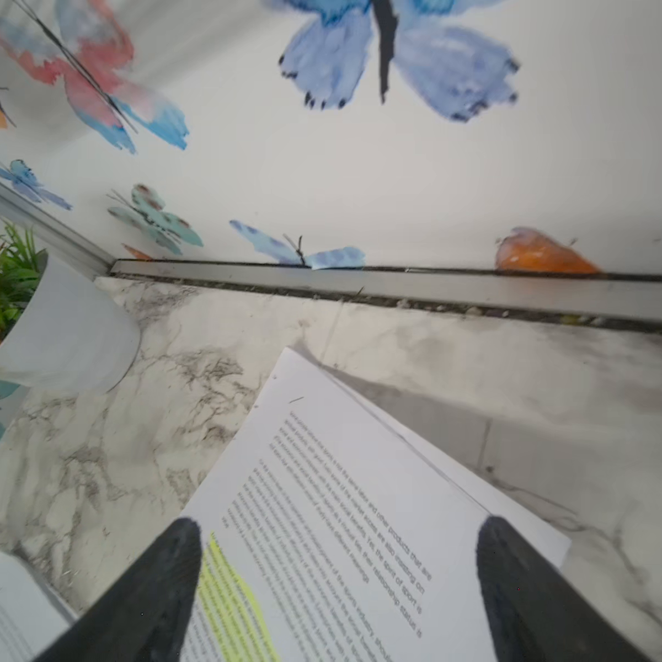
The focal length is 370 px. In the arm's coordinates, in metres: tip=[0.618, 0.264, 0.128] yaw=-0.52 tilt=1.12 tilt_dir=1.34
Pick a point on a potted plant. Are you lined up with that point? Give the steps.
Potted plant: pixel (14, 320)
Going straight down, the gripper lands at: (448, 564)
Error right in the picture ≈ -0.327 m
Error up in the picture ≈ 0.173 m
Picture right, in the arm's axes = (cos(yaw), sin(yaw)) = (cos(-0.52), sin(-0.52)) = (0.868, -0.497)
Picture up, in the arm's axes = (-sin(yaw), cos(yaw)) = (0.497, 0.868)
Move = error right · picture right + error up · picture up = -0.327 · (0.868, -0.497) + 0.173 · (0.497, 0.868) = (-0.198, 0.313) m
Goal = tip + move = (0.618, 0.264) + (-0.198, 0.313) = (0.420, 0.577) m
Distance to move = √((-0.198)² + 0.313²) = 0.370 m
Lined up (within 0.02 m)? 0.370 ≥ 0.02, so no
